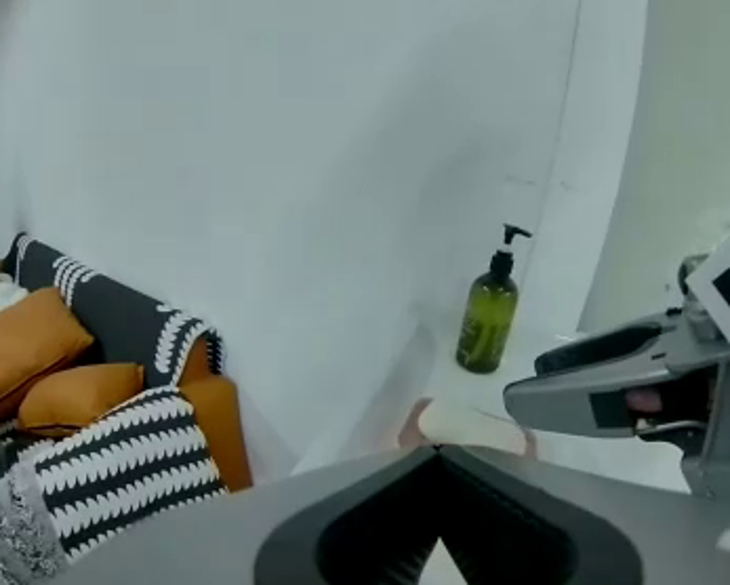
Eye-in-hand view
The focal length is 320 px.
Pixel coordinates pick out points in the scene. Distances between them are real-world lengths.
Question: how far apart the spot at pixel x=667, y=434 and the spot at pixel x=280, y=356
Answer: Approximately 60.4 centimetres.

Question: Say the depth of the spot at pixel x=402, y=152.
Answer: 42.4 centimetres from the camera.

Question: Please tell me whether the spot at pixel x=508, y=179 or the spot at pixel x=192, y=125 is farther from the camera.
Answer: The spot at pixel x=192, y=125, I'd say.

